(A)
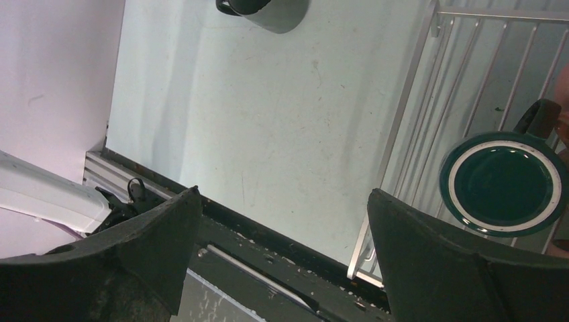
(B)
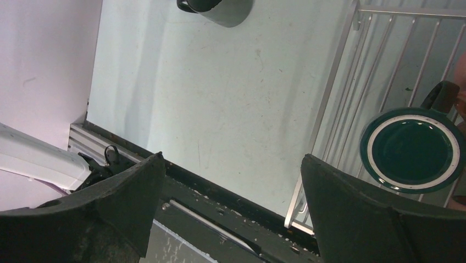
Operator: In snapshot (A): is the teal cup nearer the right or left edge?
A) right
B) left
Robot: A
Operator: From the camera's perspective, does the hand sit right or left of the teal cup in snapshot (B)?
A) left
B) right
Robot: A
